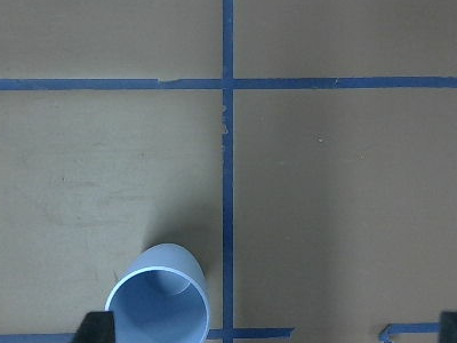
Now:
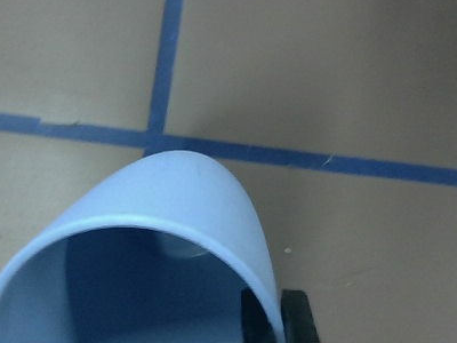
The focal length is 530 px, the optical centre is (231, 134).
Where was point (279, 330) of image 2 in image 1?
on the gripper
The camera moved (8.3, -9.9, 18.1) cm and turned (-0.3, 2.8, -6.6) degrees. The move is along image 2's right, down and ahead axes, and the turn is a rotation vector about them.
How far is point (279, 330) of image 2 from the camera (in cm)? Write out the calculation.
In image 1: it moves with the camera, so can't triangulate
Estimated depth ~ 13.5 cm
